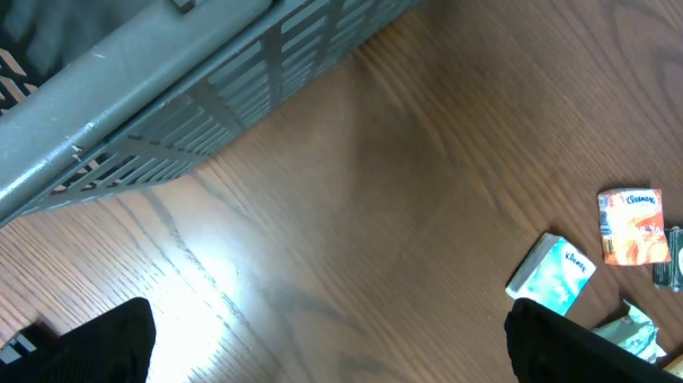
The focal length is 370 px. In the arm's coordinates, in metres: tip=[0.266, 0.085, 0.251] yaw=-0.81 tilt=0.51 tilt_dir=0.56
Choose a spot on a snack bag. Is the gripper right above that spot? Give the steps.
Snack bag: at (631, 206)
Where the gripper would land: (296, 237)
Offset right in the image ≈ 0.325 m
Offset up in the image ≈ 0.033 m
Image right, in the arm's axes = (cos(yaw), sin(yaw)) = (cos(-0.81), sin(-0.81)) = (0.689, -0.724)
Image up, in the arm's axes = (-sin(yaw), cos(yaw)) = (0.724, 0.689)
Move = offset right · image right + offset up · image up = 0.325 · (0.689, -0.724) + 0.033 · (0.724, 0.689) = (0.248, -0.213) m
Target = tip + move = (0.266, 0.085) + (0.248, -0.213) = (0.514, -0.128) m
Length of the move = √(0.248² + (-0.213)²) = 0.327 m
Lined up (within 0.02 m)? 0.327 ≥ 0.02, so no
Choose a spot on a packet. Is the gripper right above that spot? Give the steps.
Packet: at (631, 331)
Where the gripper would land: (296, 237)
Offset right in the image ≈ 0.329 m
Offset up in the image ≈ -0.090 m
Image right, in the arm's axes = (cos(yaw), sin(yaw)) = (cos(-0.81), sin(-0.81)) = (0.689, -0.724)
Image up, in the arm's axes = (-sin(yaw), cos(yaw)) = (0.724, 0.689)
Move = offset right · image right + offset up · image up = 0.329 · (0.689, -0.724) + (-0.090) · (0.724, 0.689) = (0.162, -0.300) m
Target = tip + move = (0.266, 0.085) + (0.162, -0.300) = (0.428, -0.215) m
Length of the move = √(0.162² + (-0.300)²) = 0.341 m
Lined up (within 0.02 m)? 0.341 ≥ 0.02, so no
